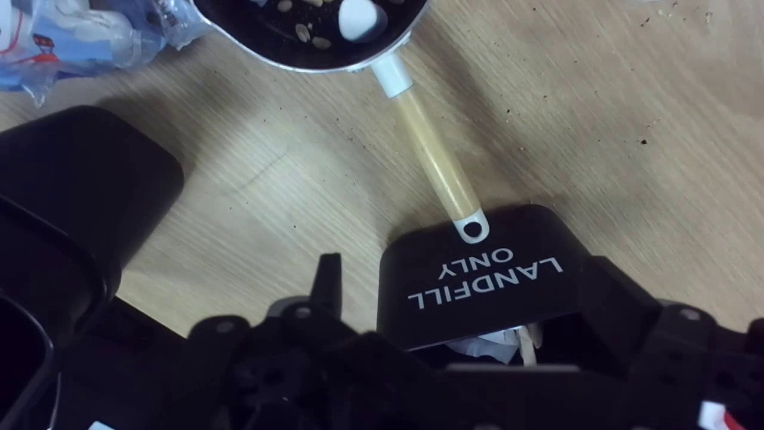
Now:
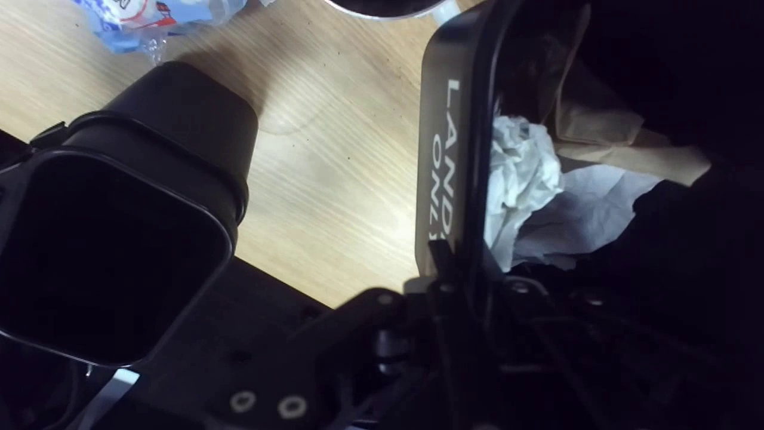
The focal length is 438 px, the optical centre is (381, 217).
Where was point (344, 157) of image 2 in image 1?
[290, 225]
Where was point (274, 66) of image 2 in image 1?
[208, 119]
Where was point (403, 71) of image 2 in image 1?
[355, 133]
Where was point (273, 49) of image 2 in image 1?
[205, 99]
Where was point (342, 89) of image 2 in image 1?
[285, 149]
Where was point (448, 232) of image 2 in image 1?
moved
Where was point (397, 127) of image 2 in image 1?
[350, 196]
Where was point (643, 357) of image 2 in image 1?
on the gripper
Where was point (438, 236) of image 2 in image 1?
moved
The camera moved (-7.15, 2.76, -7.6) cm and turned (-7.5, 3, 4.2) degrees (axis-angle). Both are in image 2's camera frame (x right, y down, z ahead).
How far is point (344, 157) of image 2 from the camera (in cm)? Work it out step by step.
Same point in image 1: (290, 225)
Lens distortion: small
Corrected for the turn = (290, 225) rotated by (7.5, -3, -4.2) degrees = (264, 175)
Shift in x = 264 − 344 = -80 px
Pixels from centre = 264 − 381 = -117 px
Depth = (focal length × move right − pixels from centre × move ahead) / shift = (438 × (-7.15) − (-117) × (-7.6)) / (-80) = (-3131.7 − 889.2) / (-80) = -4020.9 / (-80) = 50.3 cm
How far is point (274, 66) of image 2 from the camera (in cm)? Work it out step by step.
Same point in image 1: (208, 119)
Lens distortion: small
Corrected for the turn = (208, 119) rotated by (7.5, -3, -4.2) degrees = (164, 68)
Shift in x = 164 − 274 = -110 px
Pixels from centre = 164 − 381 = -217 px
Depth = (focal length × move right − pixels from centre × move ahead) / shift = (438 × (-7.15) − (-217) × (-7.6)) / (-110) = (-3131.7 − 1649.2) / (-110) = -4780.9 / (-110) = 43.5 cm
